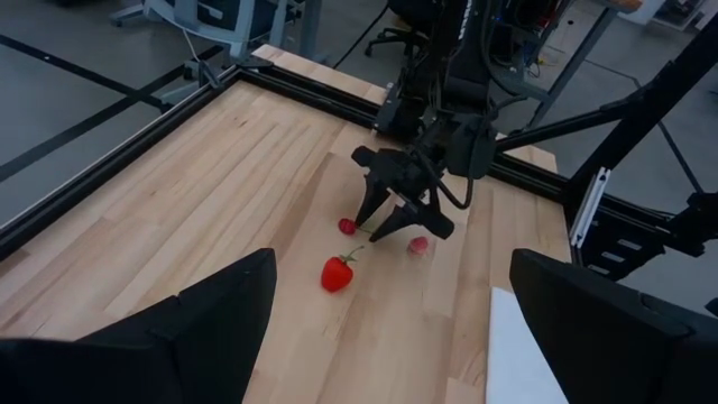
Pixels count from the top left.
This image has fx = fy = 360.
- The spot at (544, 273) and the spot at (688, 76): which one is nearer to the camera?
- the spot at (544, 273)
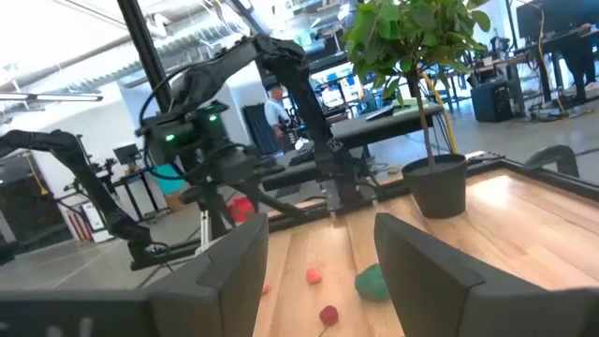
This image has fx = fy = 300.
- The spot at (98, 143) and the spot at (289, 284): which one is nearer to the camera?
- the spot at (289, 284)
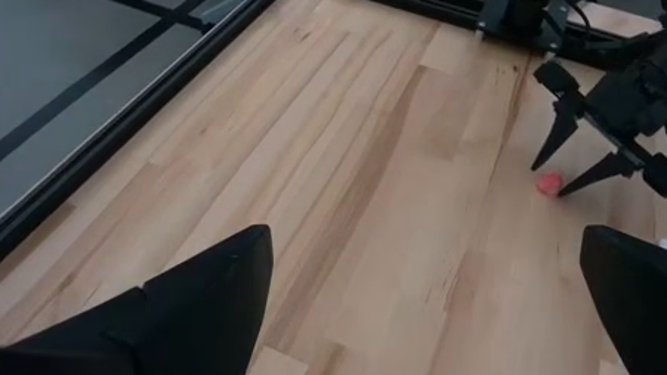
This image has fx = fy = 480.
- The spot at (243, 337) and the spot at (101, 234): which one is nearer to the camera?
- the spot at (243, 337)
